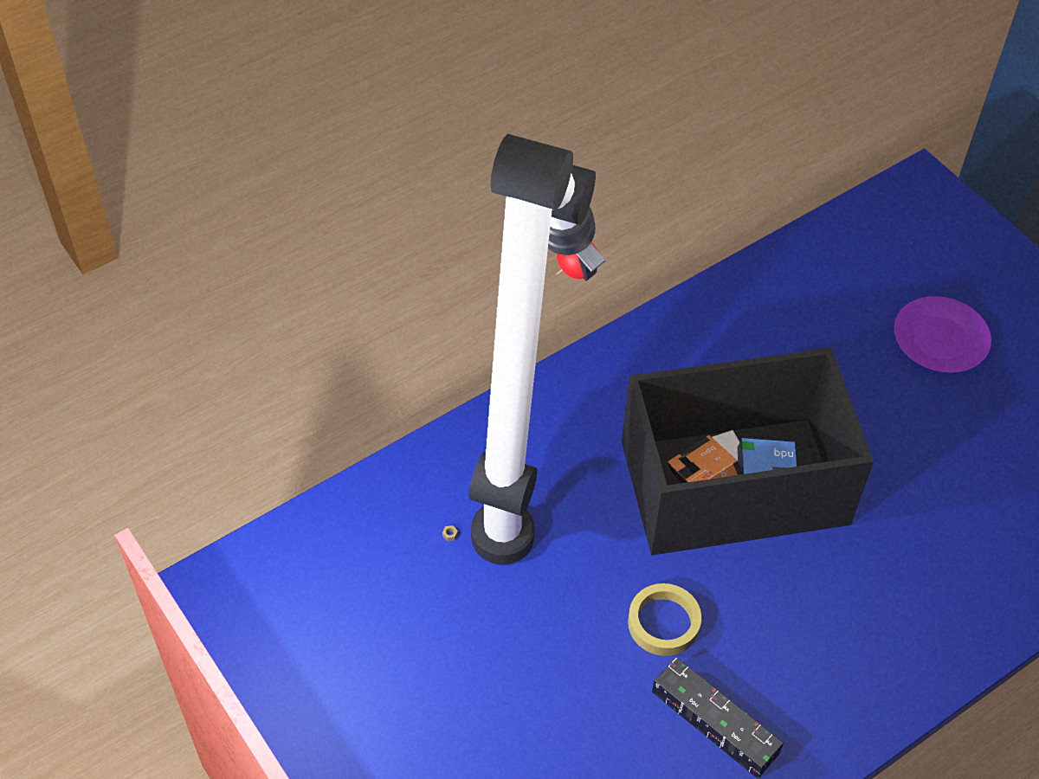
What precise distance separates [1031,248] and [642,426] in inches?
33.43

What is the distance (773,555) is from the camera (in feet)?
7.530

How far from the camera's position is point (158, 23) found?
12.887 ft

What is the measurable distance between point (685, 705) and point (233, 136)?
208.3cm

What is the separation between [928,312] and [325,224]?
59.00 inches

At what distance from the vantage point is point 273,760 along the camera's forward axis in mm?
1972

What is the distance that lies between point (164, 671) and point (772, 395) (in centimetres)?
127.0

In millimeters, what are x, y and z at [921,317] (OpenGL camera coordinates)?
(644, 116, -2547)

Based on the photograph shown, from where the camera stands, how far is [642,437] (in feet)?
7.319

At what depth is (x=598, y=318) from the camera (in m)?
3.406

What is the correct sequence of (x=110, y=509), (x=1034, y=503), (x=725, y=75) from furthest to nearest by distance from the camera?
(x=725, y=75)
(x=110, y=509)
(x=1034, y=503)

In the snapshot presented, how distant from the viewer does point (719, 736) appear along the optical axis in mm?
2097

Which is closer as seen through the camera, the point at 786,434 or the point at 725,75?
the point at 786,434

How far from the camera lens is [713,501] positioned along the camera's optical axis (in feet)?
7.213

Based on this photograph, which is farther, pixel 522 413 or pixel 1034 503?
pixel 1034 503

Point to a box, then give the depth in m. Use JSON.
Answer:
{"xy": [717, 717], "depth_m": 2.105}

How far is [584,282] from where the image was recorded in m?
3.464

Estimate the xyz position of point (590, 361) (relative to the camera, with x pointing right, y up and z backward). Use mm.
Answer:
(111, 44, -2494)
